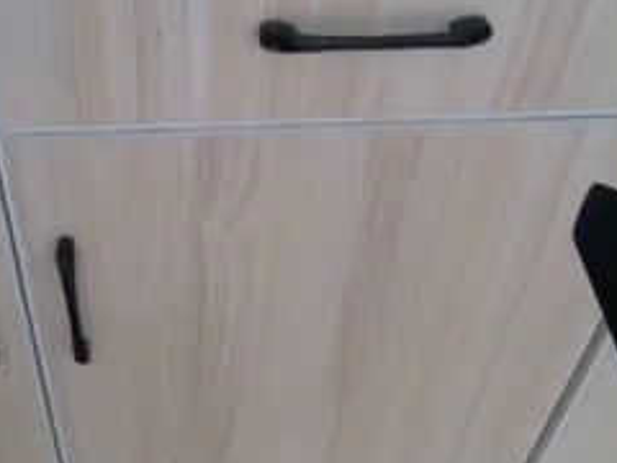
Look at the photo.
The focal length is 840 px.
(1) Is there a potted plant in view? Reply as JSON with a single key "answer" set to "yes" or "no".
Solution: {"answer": "no"}
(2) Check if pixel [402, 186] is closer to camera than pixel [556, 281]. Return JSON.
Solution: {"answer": true}
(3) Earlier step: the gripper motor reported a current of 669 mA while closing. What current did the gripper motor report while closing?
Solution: 669 mA
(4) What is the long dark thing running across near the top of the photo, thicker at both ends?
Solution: It is a handle for pulling the front panel it is fixed to.
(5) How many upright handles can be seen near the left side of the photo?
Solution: Just one
